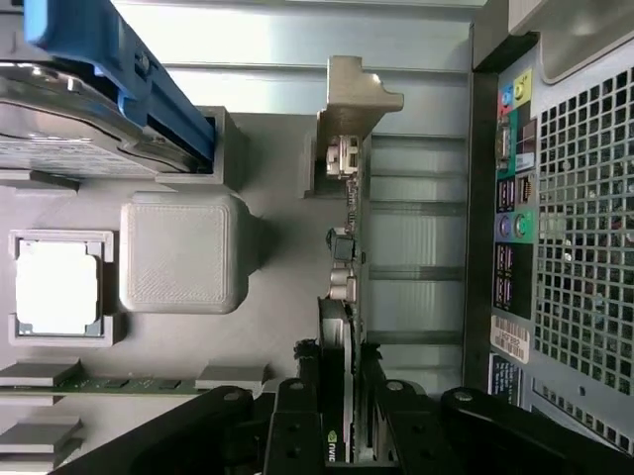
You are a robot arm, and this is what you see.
[INFO] point (520,246) distance to camera: 0.20 m
[INFO] camera depth of point (503,108): 0.21 m
[INFO] estimated 3D distance, point (503,108) to point (520,246): 0.08 m
